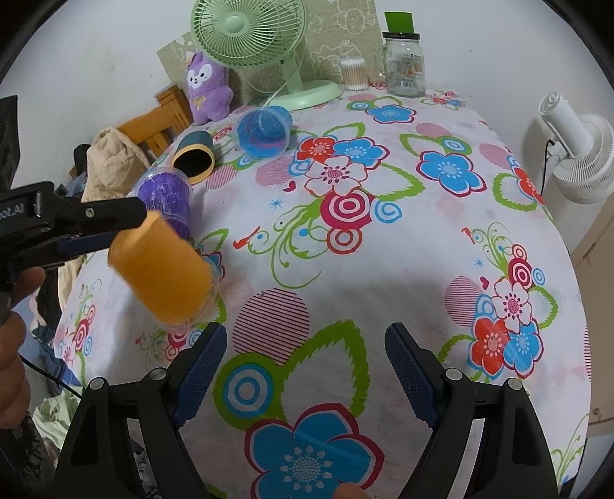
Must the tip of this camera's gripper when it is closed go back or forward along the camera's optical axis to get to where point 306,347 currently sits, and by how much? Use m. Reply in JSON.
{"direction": "forward", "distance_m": 0.021}

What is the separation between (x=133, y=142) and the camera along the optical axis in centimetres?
61.8

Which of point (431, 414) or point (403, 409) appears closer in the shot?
point (431, 414)

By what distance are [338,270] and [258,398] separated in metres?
0.108

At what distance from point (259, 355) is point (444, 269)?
0.148 metres

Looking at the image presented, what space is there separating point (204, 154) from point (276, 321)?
30.7 centimetres

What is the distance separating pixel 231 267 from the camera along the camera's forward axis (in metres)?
0.204

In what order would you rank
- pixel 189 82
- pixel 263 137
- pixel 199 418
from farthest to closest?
pixel 189 82
pixel 263 137
pixel 199 418

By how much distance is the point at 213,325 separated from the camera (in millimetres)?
107

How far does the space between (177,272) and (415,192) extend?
0.214 meters

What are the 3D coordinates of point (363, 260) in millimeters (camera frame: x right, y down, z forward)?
(44, -2, 176)

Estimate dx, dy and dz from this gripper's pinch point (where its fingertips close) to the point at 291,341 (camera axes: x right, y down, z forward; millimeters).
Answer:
(-10, 17, 25)

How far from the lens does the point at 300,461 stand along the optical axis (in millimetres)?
107

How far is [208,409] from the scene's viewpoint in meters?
0.137

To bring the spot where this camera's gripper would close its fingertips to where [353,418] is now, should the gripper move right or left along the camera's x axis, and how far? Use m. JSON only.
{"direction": "right", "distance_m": 0.028}

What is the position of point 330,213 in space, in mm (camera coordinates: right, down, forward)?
(23, -45, 211)

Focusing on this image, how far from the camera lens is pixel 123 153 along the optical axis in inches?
23.32

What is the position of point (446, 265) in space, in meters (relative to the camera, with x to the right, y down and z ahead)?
(0.106, 0.002, 0.156)

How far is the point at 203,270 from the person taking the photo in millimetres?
166

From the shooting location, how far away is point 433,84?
1.269 feet

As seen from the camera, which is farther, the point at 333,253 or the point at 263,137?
the point at 263,137

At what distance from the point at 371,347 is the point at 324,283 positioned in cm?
5.9

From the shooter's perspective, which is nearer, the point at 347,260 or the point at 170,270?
the point at 170,270

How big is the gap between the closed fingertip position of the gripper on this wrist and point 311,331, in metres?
0.028

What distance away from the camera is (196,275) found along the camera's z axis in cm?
15.9

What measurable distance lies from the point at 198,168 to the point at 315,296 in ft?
0.962

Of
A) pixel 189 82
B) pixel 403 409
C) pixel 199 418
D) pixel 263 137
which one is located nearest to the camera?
pixel 403 409
